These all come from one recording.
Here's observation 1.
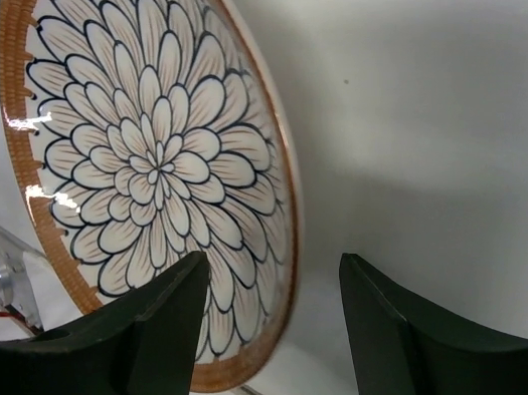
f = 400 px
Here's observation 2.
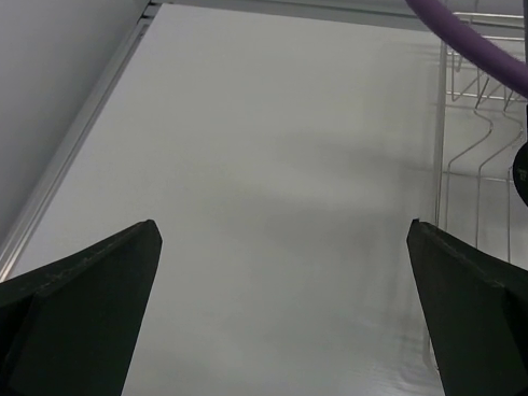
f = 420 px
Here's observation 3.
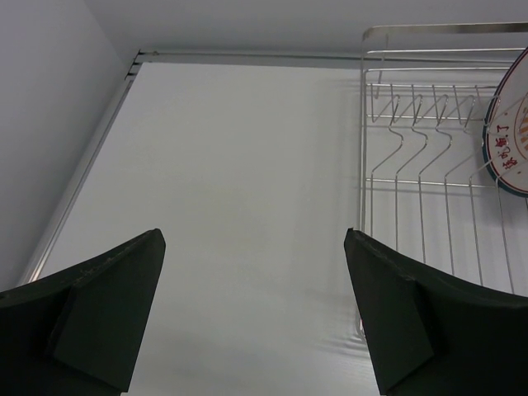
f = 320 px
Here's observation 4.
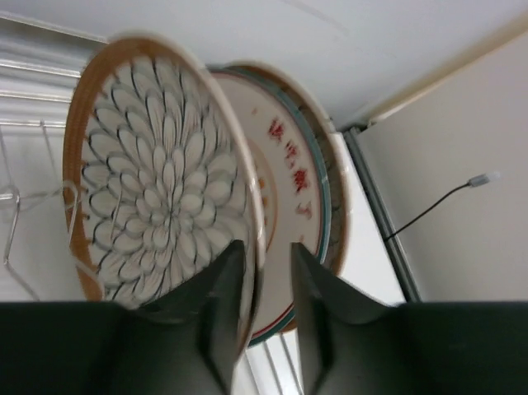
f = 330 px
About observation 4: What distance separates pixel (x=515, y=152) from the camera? Pixel (x=515, y=152) sits about 66.1 cm away.
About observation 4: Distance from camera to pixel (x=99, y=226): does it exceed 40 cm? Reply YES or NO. NO.
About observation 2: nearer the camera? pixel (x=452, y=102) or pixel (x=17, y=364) Pixel (x=17, y=364) sits closer.
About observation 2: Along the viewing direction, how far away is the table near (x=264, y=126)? That's 52.2 cm.
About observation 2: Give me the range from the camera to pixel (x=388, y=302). It's about 40.3 cm away.
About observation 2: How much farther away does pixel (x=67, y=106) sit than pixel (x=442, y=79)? About 16.8 cm further away.
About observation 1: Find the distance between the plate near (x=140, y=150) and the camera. Around 19.6 cm.
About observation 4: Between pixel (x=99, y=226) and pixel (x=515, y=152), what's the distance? 77.2 cm or so.
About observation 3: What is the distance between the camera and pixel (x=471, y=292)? Roughly 7.5 cm from the viewpoint.
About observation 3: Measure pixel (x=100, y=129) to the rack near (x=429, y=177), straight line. Somewhere around 55.4 cm.
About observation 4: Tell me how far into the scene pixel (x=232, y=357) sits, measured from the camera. About 10.1 cm.
